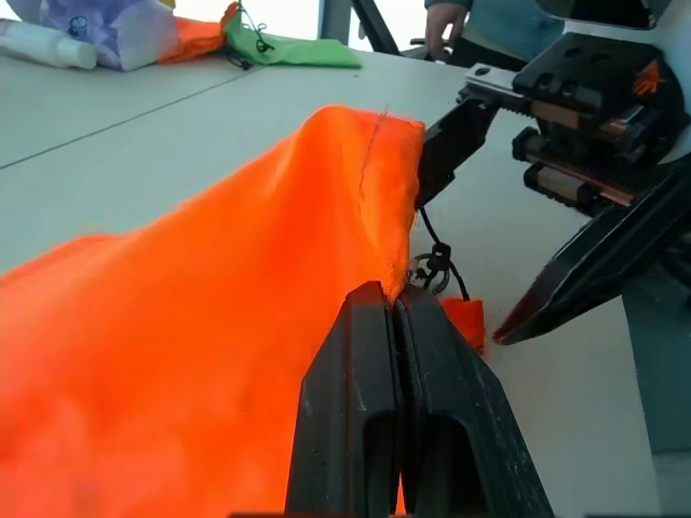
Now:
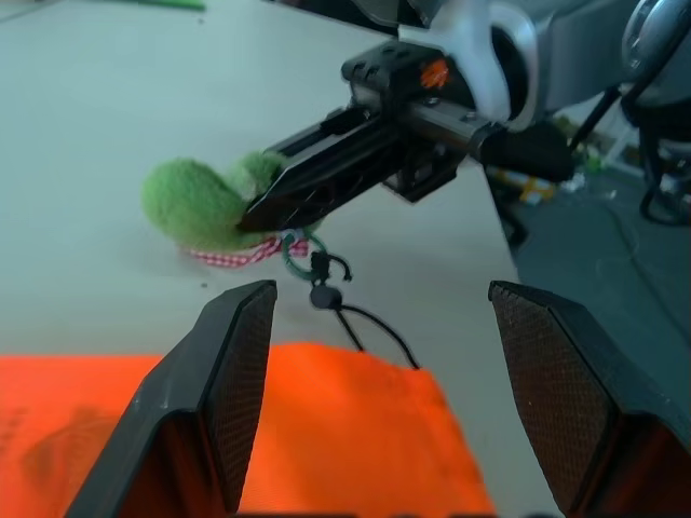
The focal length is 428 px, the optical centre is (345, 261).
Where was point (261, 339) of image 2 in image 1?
on the gripper
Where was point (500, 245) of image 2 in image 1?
hidden
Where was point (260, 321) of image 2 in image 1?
on the gripper
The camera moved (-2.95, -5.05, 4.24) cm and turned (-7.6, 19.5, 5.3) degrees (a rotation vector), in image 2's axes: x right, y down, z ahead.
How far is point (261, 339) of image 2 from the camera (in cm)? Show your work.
In image 1: it moves with the camera, so can't triangulate
Estimated depth ≈ 9.0 cm
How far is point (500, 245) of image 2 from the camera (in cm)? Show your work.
In image 1: hidden, so can't triangulate
Estimated depth ≈ 27.5 cm
